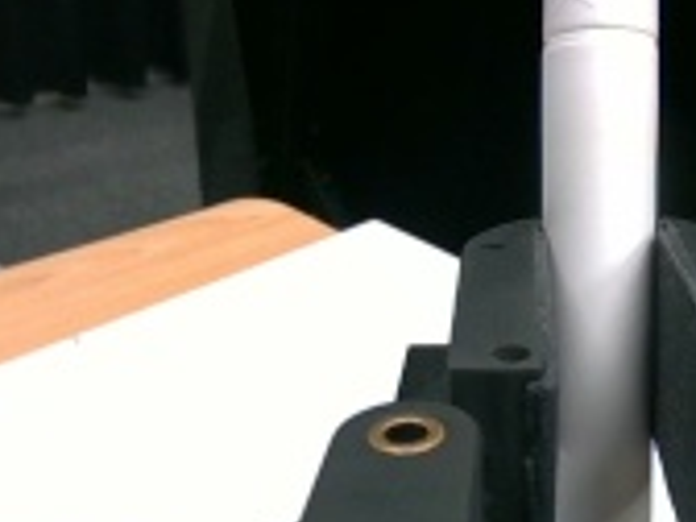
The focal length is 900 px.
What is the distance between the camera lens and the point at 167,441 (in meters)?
0.356

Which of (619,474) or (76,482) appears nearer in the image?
(619,474)

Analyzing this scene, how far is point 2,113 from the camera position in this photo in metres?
2.257

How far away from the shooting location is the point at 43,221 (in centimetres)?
176.8

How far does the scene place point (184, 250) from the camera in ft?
1.706

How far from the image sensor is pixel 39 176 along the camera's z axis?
77.15 inches

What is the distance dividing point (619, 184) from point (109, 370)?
0.331 metres

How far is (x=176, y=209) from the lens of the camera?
1834mm

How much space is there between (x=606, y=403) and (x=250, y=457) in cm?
27.0

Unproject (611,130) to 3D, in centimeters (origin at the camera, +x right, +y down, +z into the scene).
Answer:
(2.7, -1.4, 9.2)

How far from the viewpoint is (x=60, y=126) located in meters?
2.208

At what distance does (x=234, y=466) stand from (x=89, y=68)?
2083mm

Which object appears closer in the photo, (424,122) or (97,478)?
(97,478)

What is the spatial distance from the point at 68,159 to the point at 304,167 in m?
0.924

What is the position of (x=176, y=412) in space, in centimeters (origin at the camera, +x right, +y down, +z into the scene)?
(-6.6, 6.1, 37.2)

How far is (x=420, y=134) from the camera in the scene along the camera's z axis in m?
1.023

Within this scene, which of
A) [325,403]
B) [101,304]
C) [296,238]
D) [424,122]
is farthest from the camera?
[424,122]

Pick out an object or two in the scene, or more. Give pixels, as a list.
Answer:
- upright white pen (598, 258)
